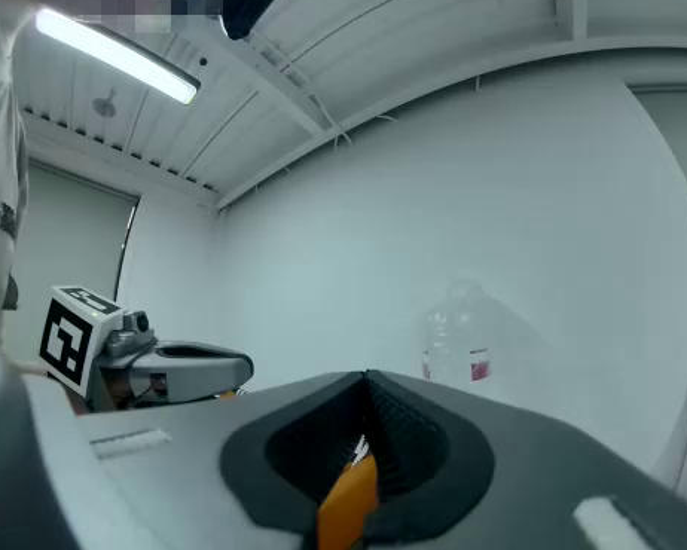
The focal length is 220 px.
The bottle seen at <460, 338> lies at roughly 25.4 inches from the camera.
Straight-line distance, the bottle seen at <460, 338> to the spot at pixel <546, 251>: 23.5 inches.
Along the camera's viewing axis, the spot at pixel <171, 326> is 84.5 inches out.
